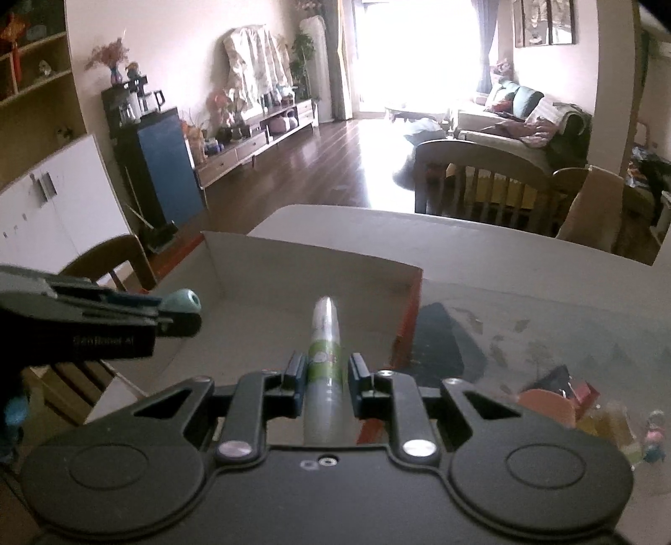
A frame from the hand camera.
Query: depth from camera for the green label at (324,348)
Result: 0.14 metres
Query: What's the camera's distance to the patterned tablecloth at (545,327)?
Result: 0.34 metres
Query: what depth is pixel (68,198) at
Result: 1.24 metres
